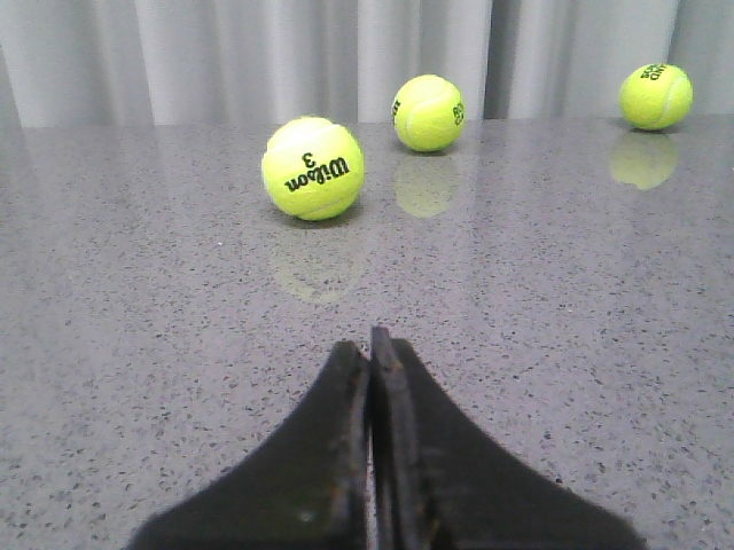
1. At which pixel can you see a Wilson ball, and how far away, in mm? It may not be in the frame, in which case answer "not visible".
(311, 167), 357 mm
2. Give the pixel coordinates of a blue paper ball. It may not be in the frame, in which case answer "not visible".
not visible
